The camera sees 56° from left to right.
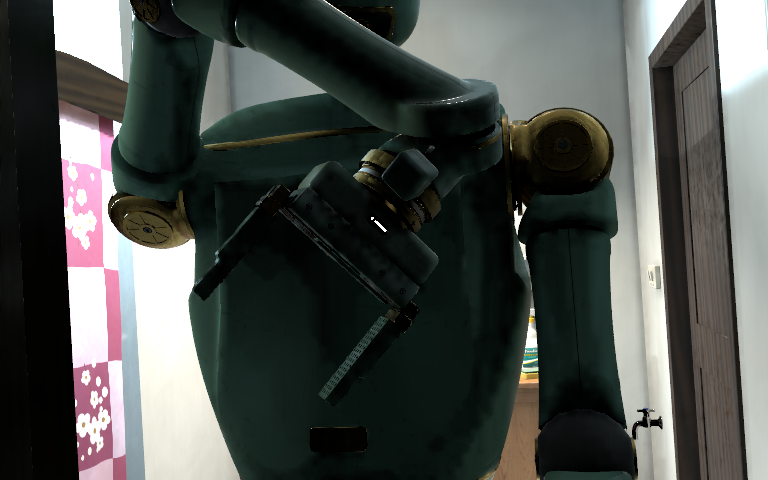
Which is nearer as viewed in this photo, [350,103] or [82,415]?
[350,103]

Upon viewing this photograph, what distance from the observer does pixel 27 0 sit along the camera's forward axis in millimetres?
597

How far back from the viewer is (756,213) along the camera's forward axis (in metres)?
1.581

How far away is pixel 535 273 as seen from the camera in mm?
743

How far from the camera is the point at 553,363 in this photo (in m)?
0.689

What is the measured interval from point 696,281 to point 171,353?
1.975 meters

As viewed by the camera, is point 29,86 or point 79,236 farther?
point 79,236

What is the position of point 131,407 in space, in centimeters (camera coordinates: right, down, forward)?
(-91.8, 60.9, 261.7)

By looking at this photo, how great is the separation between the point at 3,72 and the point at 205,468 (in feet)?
9.334

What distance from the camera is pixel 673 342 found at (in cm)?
258.8

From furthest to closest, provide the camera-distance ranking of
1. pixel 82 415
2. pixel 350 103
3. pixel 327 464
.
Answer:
1. pixel 82 415
2. pixel 327 464
3. pixel 350 103

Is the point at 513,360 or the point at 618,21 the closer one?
the point at 513,360

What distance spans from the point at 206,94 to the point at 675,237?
2118 millimetres

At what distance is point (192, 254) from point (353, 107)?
2647mm

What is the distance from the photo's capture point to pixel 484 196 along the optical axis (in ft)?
2.518

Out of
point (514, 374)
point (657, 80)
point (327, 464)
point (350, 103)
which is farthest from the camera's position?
point (657, 80)

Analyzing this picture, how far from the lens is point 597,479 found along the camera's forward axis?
604 mm

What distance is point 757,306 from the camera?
1615mm

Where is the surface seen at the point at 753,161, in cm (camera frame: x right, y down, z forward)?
(81.0, -17.2, 157.9)

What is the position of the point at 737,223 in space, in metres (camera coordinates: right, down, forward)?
(0.847, -0.040, 1.726)

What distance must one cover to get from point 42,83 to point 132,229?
0.277 meters

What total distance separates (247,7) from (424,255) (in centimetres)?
24.4

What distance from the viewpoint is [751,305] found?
65.29 inches
